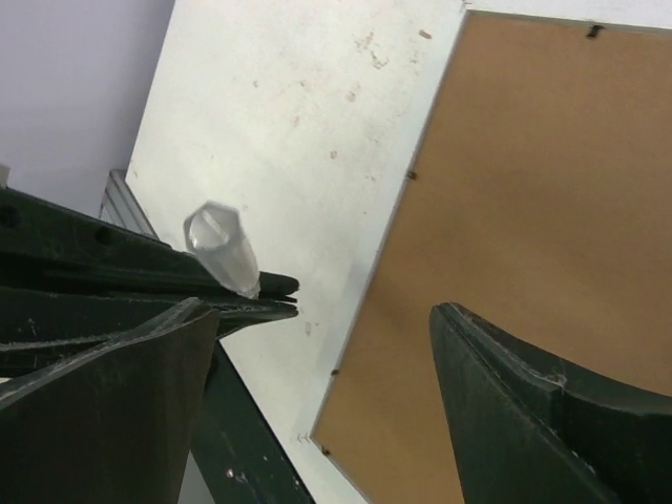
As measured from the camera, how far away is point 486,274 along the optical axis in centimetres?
25.2

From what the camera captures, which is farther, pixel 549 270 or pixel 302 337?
pixel 302 337

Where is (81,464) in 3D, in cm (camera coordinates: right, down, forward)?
(-4.0, 3.3, 6.9)

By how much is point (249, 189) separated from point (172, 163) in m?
0.17

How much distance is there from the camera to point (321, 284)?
37.3 centimetres

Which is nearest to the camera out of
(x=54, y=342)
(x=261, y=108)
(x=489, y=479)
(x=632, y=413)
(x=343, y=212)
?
(x=632, y=413)

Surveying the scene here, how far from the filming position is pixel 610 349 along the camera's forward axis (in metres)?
0.21

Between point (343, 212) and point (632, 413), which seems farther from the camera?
point (343, 212)

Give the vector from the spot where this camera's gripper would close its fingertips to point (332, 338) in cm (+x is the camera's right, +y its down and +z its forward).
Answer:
(0.2, 4.5, 18.4)

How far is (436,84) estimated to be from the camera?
27.2 cm

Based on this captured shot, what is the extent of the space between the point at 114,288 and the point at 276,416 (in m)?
0.27

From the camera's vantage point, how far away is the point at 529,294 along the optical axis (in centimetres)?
23.5

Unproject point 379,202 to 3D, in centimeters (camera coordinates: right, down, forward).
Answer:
(3.0, -3.4, 31.1)

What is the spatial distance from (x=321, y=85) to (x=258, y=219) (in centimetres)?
13.7

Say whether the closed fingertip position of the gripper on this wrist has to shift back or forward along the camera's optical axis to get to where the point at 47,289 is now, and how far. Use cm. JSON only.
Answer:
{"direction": "forward", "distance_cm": 2.0}

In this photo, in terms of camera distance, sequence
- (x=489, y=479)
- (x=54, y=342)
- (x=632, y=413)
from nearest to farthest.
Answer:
(x=632, y=413)
(x=489, y=479)
(x=54, y=342)

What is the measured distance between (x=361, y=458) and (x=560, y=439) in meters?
0.28

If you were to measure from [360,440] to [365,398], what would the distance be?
0.03 metres

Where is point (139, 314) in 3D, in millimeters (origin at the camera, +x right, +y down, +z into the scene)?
(-77, 24, 176)

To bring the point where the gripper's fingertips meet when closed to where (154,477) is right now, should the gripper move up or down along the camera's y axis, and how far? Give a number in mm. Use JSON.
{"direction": "down", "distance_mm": 32}

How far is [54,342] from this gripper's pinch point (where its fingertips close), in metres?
0.10

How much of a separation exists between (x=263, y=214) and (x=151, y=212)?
0.805 feet

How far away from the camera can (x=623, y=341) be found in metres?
0.21

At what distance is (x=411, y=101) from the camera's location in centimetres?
31.4

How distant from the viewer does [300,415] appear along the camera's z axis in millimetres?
383

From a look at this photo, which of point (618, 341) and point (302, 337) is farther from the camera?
point (302, 337)

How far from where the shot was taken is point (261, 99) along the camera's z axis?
0.43 metres
